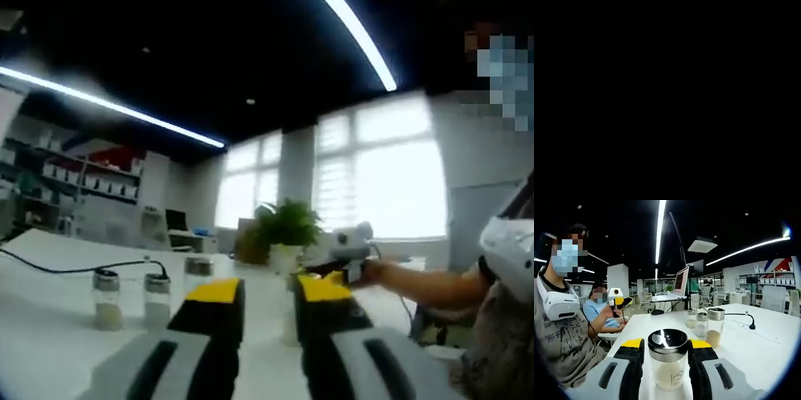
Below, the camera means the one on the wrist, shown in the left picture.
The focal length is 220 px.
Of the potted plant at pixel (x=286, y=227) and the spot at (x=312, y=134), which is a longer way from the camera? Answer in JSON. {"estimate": "spot at (x=312, y=134)"}
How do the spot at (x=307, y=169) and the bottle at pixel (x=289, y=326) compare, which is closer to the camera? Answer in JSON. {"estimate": "bottle at pixel (x=289, y=326)"}
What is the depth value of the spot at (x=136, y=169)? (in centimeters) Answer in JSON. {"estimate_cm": 447.6}
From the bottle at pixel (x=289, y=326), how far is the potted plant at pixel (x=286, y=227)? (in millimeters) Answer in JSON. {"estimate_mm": 816}
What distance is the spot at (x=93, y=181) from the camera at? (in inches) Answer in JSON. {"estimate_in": 144.9}
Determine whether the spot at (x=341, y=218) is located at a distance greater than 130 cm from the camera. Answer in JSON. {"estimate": true}
